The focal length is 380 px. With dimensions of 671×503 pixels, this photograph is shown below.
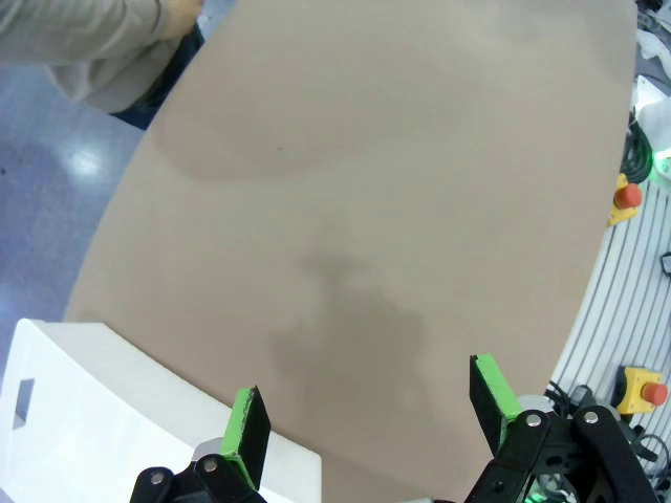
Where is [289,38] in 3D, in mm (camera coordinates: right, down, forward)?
(-60, -290, 444)

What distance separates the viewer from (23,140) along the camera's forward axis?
1.426 m

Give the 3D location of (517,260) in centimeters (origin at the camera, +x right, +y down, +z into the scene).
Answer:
(21.6, 0.4, 41.8)

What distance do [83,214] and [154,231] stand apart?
131.9cm

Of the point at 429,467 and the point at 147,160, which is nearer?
the point at 429,467

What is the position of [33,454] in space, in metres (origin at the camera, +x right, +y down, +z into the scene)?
(-0.390, 0.254, 0.328)

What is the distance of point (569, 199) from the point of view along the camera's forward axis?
0.423 metres

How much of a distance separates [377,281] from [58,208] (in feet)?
5.462

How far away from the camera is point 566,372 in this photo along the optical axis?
53.1 cm

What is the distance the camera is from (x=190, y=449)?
0.270m

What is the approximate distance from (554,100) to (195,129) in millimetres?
478

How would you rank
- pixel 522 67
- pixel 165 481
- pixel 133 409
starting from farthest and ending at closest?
1. pixel 522 67
2. pixel 133 409
3. pixel 165 481

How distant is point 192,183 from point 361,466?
394 mm

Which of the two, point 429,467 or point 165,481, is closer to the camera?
point 165,481

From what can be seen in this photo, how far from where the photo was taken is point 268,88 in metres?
0.439

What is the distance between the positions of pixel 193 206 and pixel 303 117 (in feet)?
0.555

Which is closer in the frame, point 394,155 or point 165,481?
point 165,481

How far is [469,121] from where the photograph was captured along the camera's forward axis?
16.93 inches

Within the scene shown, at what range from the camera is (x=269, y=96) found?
0.438 m

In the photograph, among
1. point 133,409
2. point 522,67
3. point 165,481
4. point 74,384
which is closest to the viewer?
point 165,481

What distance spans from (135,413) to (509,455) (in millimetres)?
304

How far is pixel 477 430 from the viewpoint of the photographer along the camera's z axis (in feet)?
1.328

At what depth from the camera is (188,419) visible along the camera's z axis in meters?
0.322
